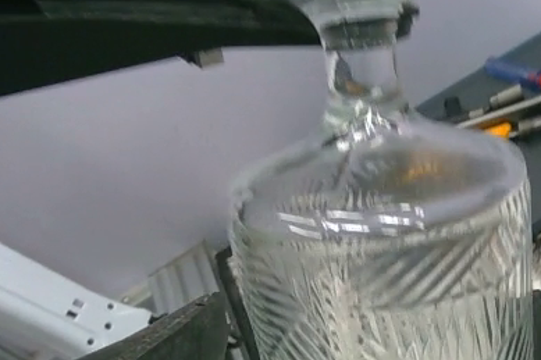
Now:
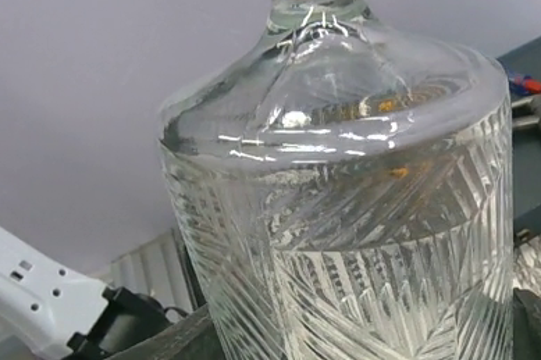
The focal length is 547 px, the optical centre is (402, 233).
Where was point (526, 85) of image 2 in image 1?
[539, 81]
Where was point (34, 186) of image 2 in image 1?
[71, 212]
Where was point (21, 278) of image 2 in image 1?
[76, 316]
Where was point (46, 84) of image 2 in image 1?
[76, 116]
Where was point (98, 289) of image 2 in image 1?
[144, 318]
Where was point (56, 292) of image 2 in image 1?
[107, 325]
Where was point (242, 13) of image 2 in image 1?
hidden
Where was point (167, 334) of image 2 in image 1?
on the gripper
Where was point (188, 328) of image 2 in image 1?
on the gripper
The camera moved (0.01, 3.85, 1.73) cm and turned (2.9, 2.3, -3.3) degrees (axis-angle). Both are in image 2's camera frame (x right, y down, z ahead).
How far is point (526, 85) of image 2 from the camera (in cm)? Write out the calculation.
Match in image 1: (539, 81)
Lens distortion: small
Corrected for the turn = (539, 81) rotated by (-2.9, -2.3, 3.3) degrees = (522, 119)
Parallax in y = 119 - 85 = 34 px
Pixels from centre = 119 - 233 = -114 px
Depth = (focal length * move down - pixels from centre * move ahead) / parallax = (547 * 3.85 - (-114) * 1.73) / 34 = (2105.95 - (-197.22)) / 34 = 2303.17 / 34 = 67.7 cm
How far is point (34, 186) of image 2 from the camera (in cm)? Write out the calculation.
Match in image 1: (71, 212)
Lens distortion: too large to triangulate
Depth ≈ 64.5 cm
